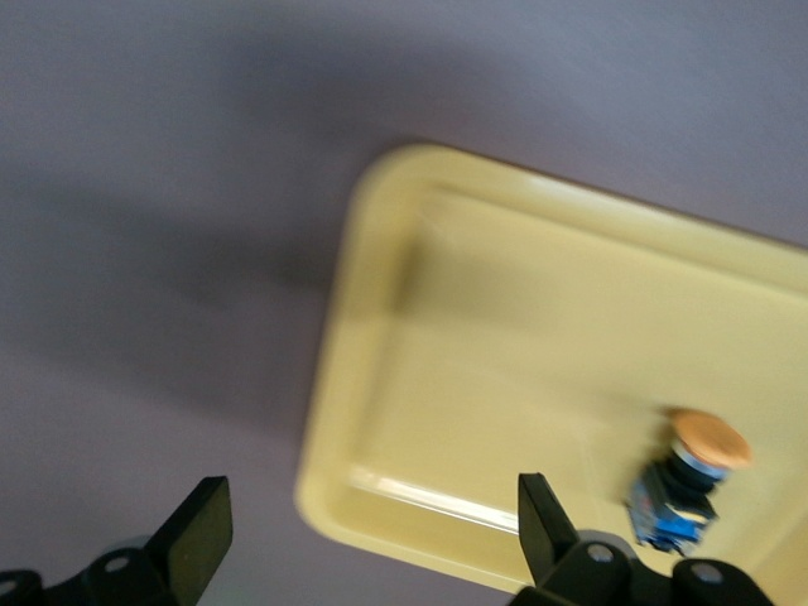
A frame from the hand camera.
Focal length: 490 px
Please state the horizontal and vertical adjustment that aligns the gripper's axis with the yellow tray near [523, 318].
Right 3.0 inches / up 1.6 inches.
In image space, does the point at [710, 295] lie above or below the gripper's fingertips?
Above.
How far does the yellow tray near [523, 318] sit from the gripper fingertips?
About 5.5 inches.
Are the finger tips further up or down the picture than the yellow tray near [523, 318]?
Down.
